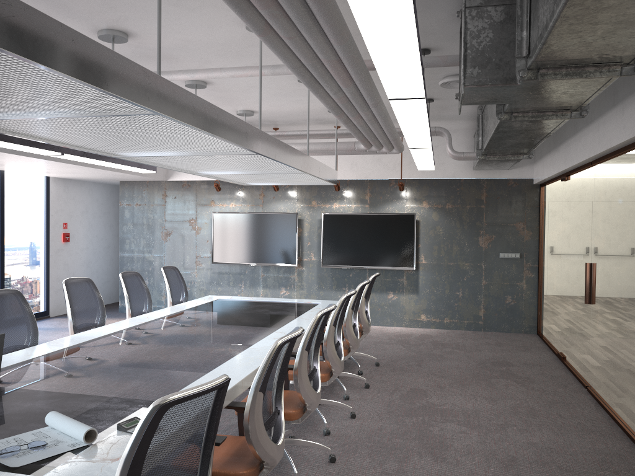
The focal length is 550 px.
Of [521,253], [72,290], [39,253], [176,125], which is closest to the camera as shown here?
[176,125]

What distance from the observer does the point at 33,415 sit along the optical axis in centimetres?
277

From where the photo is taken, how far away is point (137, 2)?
13.3 ft

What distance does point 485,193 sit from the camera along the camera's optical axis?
9089 millimetres

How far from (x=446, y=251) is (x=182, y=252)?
4834 mm

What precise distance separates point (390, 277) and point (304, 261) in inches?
61.5

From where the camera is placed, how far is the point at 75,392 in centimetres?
315

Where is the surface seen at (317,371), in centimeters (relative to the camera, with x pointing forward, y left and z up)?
(404, 0, -98)

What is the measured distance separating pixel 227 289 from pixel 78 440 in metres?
7.69

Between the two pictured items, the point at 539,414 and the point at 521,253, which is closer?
the point at 539,414

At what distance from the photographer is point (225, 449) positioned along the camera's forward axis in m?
3.10

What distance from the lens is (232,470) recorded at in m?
2.81

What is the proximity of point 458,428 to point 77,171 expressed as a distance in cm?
694

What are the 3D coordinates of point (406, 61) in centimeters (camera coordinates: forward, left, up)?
(243, -39, 78)

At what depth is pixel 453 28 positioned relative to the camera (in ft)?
14.8

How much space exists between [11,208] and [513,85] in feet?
27.5

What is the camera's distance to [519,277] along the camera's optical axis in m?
8.99

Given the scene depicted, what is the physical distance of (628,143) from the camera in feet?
15.1

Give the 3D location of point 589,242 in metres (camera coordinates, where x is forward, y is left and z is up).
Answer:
(5.96, -2.95, -0.04)

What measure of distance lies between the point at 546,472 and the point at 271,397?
2133mm

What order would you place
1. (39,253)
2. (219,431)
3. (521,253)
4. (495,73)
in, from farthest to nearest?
(39,253) → (521,253) → (219,431) → (495,73)

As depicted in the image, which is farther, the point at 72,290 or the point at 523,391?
the point at 523,391

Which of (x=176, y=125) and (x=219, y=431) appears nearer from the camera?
(x=176, y=125)
